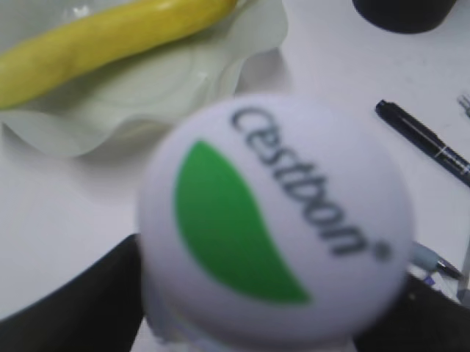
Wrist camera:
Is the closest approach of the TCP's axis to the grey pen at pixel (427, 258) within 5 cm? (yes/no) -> No.
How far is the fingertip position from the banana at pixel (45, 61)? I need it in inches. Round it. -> 7 in.
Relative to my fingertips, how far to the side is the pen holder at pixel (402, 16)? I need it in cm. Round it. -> 12 cm to the right.
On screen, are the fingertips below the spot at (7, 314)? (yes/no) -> No.
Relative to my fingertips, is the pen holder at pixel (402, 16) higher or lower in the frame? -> Higher.
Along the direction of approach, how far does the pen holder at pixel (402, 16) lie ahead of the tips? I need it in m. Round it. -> 0.20 m.
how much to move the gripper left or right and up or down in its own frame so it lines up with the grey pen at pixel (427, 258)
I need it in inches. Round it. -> 4 in to the right / 2 in down.
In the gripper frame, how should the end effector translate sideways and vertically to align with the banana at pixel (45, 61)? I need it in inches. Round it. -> 4 in to the left / 2 in up.
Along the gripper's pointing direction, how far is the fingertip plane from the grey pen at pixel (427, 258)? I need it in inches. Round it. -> 3 in.
